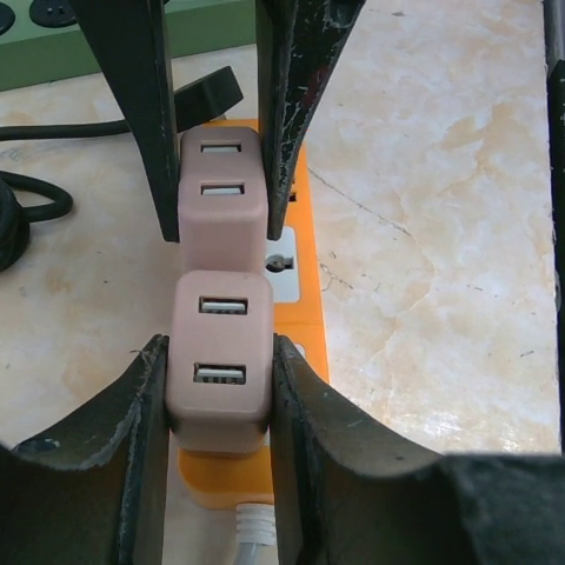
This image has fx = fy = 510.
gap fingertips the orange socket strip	1.5 inches
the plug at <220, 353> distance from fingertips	1.1 inches
